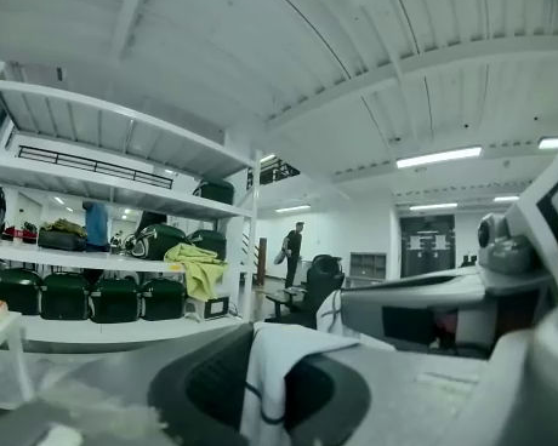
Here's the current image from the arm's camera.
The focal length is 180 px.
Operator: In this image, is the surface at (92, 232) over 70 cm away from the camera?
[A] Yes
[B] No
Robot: [A] Yes
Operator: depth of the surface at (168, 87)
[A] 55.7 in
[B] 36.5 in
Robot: [A] 55.7 in
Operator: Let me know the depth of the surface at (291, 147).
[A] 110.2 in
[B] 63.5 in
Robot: [A] 110.2 in
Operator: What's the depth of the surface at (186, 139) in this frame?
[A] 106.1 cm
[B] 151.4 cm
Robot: [A] 106.1 cm
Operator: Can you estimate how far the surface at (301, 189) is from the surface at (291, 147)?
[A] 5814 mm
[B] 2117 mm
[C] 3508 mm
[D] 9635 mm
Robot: [B] 2117 mm
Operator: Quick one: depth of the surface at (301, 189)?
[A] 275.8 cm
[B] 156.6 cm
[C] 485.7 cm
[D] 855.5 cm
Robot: [C] 485.7 cm
